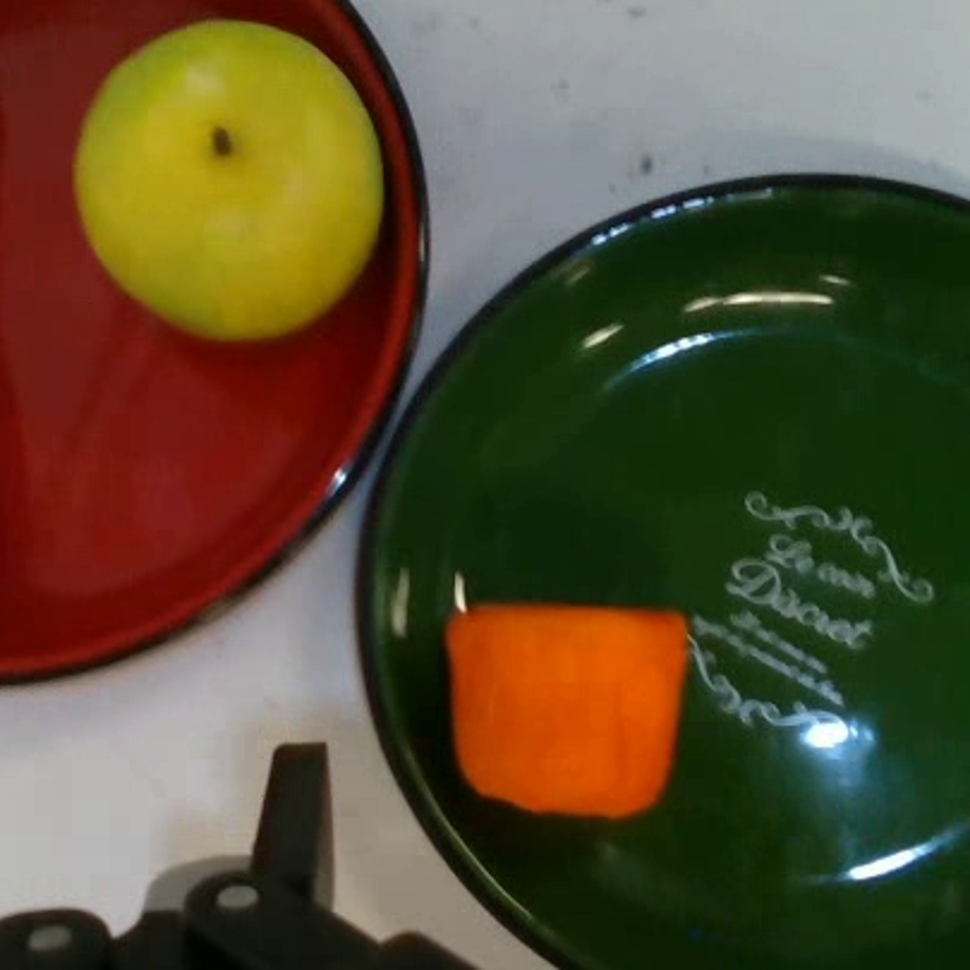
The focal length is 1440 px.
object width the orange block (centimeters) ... 5.6
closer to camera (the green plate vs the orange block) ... orange block
